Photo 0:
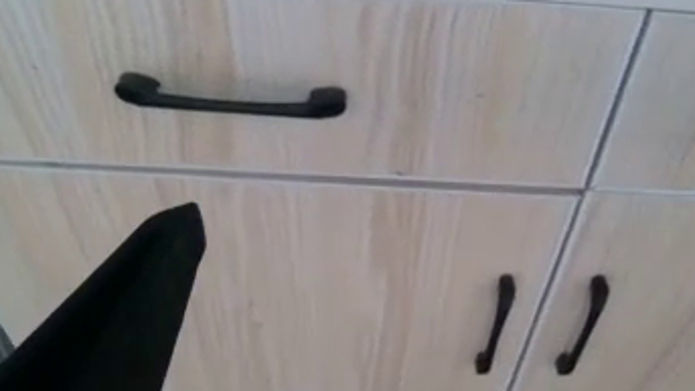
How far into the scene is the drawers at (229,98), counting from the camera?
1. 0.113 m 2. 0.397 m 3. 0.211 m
2.
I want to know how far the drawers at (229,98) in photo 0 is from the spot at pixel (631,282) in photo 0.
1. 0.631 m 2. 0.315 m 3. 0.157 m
2.
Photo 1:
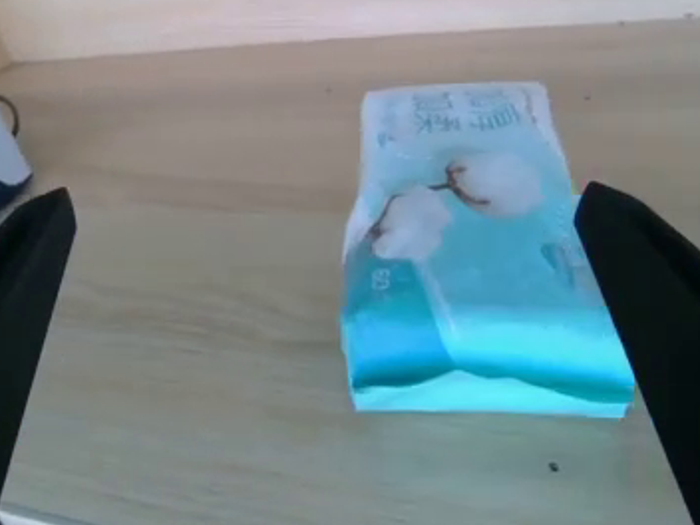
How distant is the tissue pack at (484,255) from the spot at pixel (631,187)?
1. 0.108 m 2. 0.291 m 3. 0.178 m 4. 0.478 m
3.
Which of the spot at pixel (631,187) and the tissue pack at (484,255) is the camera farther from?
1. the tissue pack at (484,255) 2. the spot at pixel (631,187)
2.
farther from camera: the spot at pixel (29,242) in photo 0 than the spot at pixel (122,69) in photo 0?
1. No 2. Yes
2.
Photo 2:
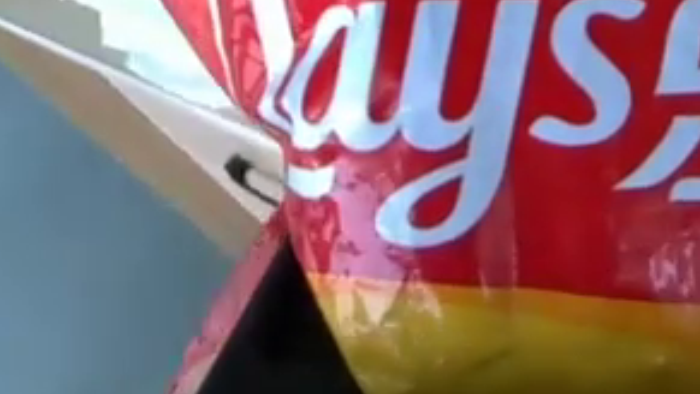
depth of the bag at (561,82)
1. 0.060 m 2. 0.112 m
1.
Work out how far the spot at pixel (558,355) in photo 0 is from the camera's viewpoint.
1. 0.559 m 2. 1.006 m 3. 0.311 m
1.
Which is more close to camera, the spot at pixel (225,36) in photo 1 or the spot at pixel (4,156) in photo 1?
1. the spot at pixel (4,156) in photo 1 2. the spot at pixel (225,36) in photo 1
1.
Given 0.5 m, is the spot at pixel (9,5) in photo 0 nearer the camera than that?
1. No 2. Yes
2.
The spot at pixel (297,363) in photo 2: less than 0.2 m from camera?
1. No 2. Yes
2.
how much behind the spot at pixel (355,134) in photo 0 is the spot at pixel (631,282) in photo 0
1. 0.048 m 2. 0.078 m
2.
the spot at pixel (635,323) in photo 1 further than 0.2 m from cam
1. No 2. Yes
1.
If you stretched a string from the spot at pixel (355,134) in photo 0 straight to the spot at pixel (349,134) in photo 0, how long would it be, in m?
0.004 m
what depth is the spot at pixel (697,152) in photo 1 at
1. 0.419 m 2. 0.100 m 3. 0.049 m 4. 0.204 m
1.
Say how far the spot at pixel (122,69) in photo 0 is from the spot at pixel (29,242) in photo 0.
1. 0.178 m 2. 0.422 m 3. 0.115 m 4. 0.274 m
1.
